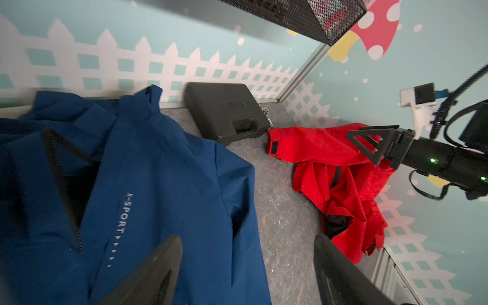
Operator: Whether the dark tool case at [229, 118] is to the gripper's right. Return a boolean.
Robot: false
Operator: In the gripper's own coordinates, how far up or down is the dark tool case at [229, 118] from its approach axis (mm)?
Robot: 62 millimeters down
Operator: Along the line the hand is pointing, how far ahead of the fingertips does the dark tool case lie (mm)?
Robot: 414 millimeters
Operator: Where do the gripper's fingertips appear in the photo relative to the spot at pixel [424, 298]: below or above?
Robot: above
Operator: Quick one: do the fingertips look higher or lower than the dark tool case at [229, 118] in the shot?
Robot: lower
